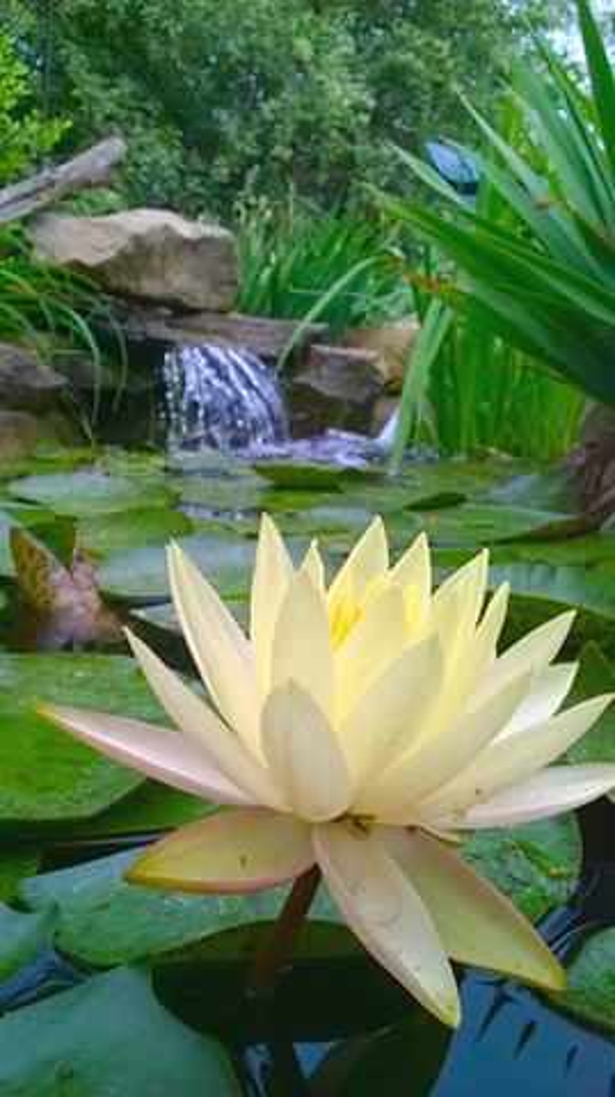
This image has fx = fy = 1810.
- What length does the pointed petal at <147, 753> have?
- Approximately 6.2 centimeters.
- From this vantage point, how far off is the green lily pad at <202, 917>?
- Approximately 49.5 centimeters.
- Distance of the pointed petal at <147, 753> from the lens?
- Approximately 47.9 centimeters.
